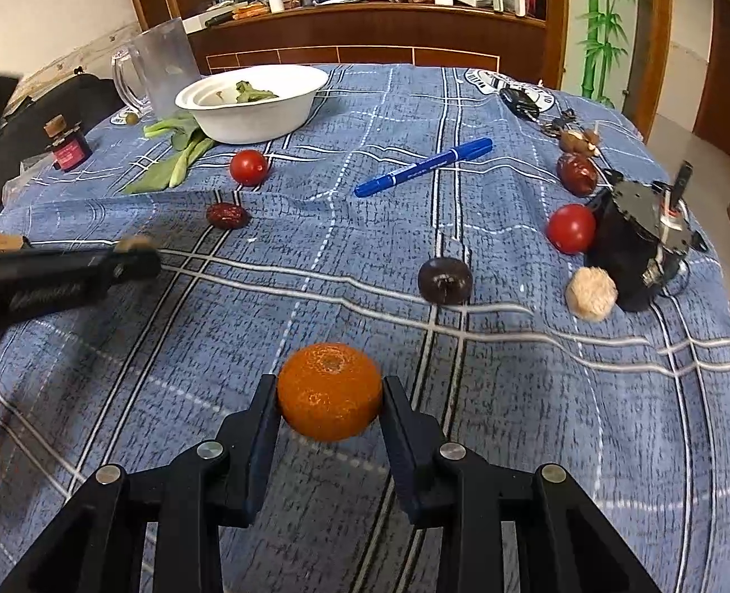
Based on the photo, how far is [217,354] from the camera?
0.161m

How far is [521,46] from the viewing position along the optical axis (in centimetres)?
55.7

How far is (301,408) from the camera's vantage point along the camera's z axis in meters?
0.100

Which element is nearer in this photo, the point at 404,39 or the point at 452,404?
the point at 452,404

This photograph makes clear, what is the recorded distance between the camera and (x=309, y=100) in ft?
0.911

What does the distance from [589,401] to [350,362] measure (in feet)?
0.370

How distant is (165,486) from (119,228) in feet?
0.853

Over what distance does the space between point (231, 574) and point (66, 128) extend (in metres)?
0.577

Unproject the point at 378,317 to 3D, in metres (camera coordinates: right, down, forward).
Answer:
(0.007, 0.010, 0.170)

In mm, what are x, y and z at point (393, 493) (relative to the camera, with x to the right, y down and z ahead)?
(13, 76, 119)

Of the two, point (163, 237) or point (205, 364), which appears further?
point (163, 237)

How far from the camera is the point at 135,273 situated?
6.28 inches

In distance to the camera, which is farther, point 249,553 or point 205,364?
point 205,364

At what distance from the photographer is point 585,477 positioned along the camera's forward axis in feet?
0.356

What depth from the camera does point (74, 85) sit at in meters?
0.768

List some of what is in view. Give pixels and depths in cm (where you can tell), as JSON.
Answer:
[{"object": "white bowl", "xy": [298, 103], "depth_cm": 26.7}, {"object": "dark round fruit", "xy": [444, 279], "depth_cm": 16.1}, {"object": "pale fuzzy ball", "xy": [591, 293], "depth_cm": 15.0}, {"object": "black gadget", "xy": [636, 249]}]

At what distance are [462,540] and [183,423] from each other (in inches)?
5.32

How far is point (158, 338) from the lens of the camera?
0.549 feet
